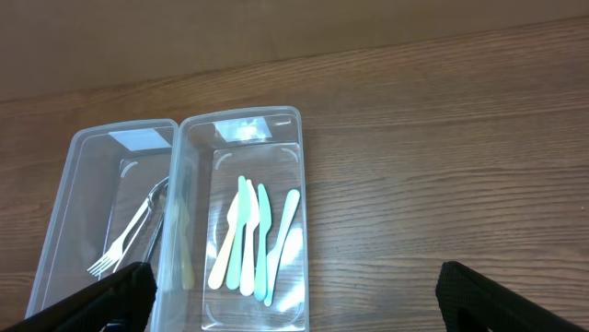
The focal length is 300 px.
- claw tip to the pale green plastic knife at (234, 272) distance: 38.6 centimeters
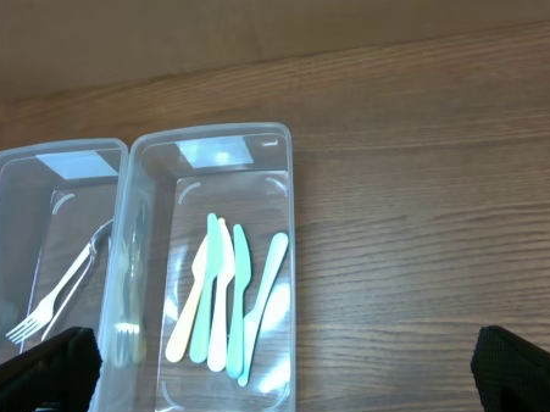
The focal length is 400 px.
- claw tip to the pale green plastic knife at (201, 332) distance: 38.8 centimeters
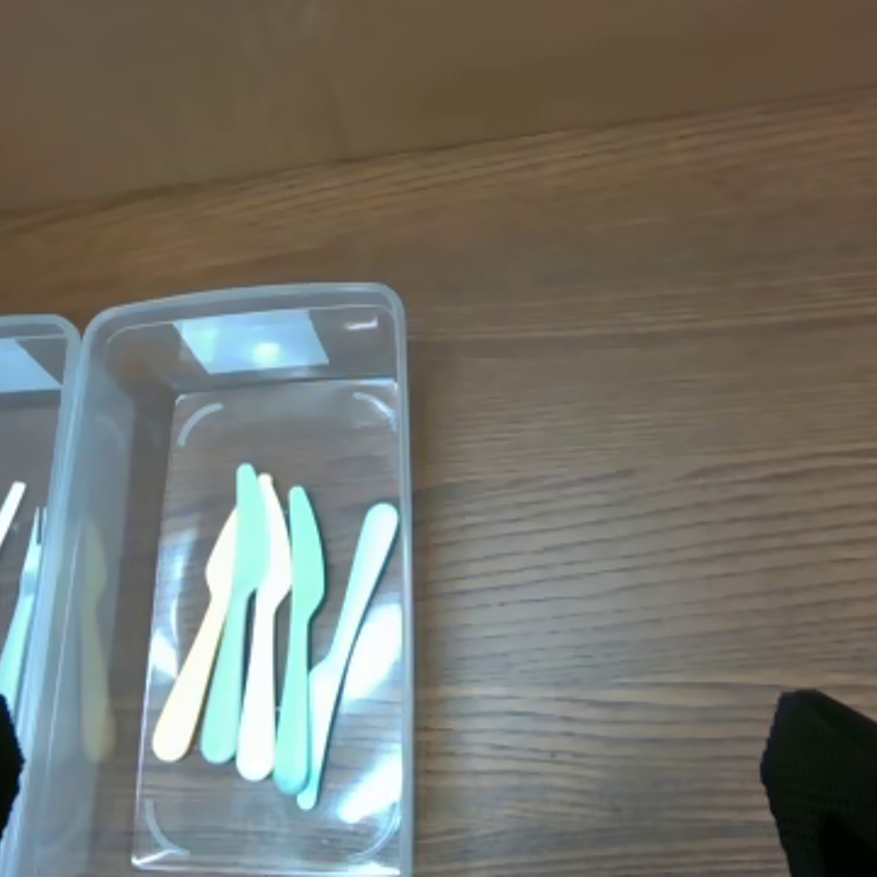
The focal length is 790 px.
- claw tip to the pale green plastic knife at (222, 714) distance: 38.8 centimeters
